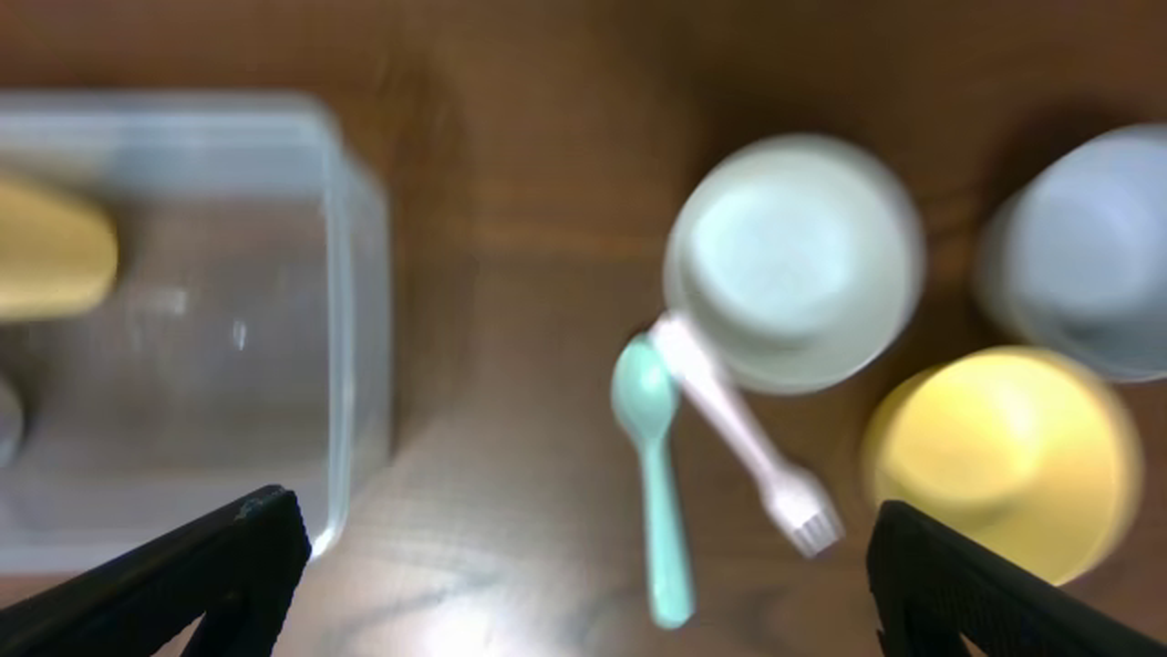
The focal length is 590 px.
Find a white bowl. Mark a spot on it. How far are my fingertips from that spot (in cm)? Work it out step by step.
Where the fingertips would meet: pixel (576, 543), depth ~ 9.5 cm
White bowl: pixel (795, 245), depth ~ 33.2 cm
Forward = object depth - fingertip depth = 33.2 - 9.5 = 23.7 cm
Right of the fingertips ~ 12.3 cm
Down from the fingertips ~ -8.0 cm
Straight-line distance = sqrt(forward**2 + right**2 + down**2) = sqrt(23.7**2 + 12.3**2 + (-8.0)**2) = 27.9 cm
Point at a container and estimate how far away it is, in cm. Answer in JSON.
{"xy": [205, 391], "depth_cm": 33.6}
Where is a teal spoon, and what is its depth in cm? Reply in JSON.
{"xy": [646, 395], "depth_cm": 32.9}
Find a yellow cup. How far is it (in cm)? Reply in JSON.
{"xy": [1003, 438], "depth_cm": 32.8}
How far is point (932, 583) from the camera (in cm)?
7.8
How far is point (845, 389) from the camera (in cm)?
33.3
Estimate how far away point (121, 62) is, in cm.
33.7
